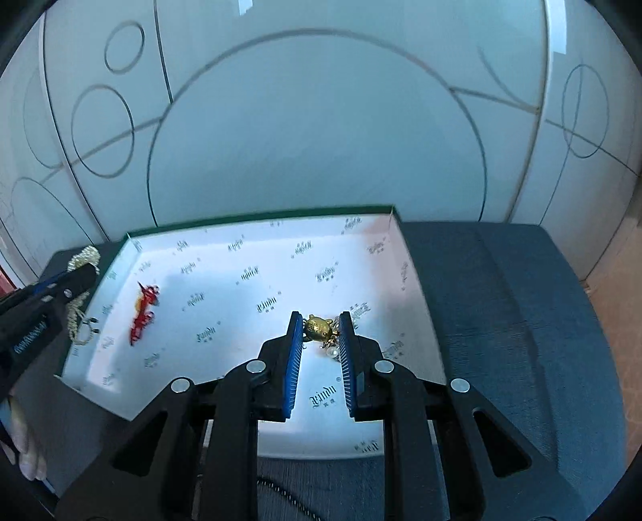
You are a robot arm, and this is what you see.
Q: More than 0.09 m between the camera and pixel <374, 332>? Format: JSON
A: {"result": true}
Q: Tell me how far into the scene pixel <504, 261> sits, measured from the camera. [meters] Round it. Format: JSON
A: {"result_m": 0.22}
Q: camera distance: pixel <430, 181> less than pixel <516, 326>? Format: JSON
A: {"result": false}
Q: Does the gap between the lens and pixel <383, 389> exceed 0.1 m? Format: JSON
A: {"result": false}
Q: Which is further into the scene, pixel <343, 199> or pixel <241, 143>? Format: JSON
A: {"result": "pixel <343, 199>"}
